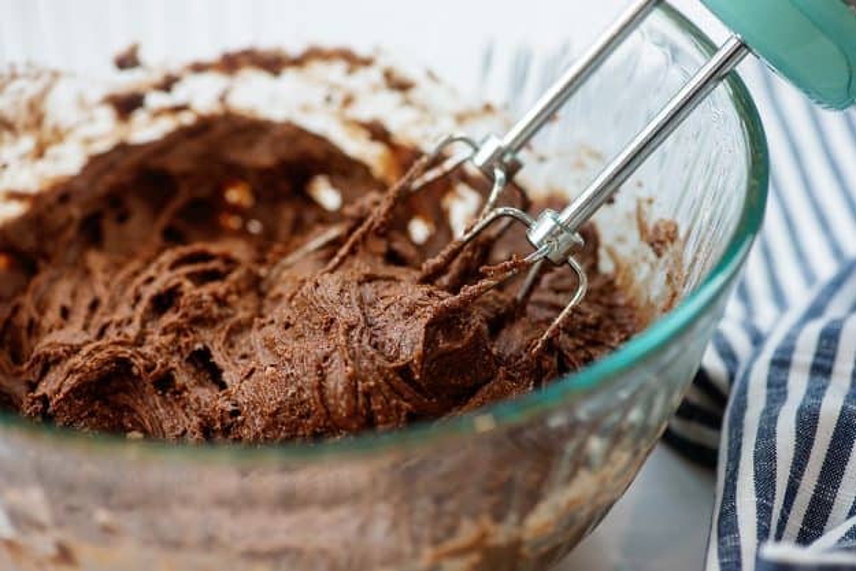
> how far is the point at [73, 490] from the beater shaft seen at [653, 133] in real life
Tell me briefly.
roughly 8.7 in
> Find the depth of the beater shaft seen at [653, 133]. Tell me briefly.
About 22.3 in.
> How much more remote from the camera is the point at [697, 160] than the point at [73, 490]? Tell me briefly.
Just about 5.0 in.
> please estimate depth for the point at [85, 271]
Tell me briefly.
Estimated at 27.6 in.
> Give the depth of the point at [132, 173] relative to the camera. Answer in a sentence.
I'd estimate 28.3 in.
